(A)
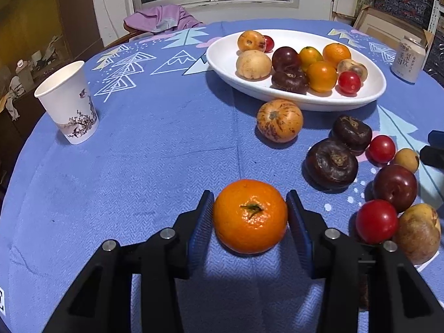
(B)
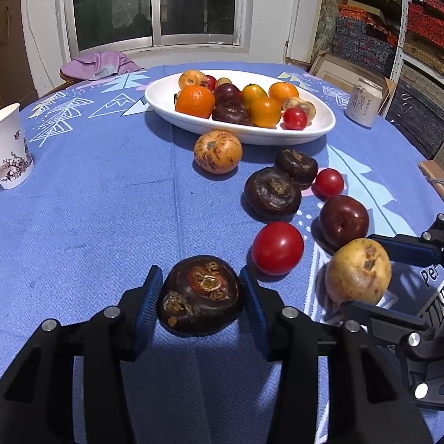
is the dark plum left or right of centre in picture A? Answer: Right.
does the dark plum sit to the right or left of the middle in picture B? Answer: Right.
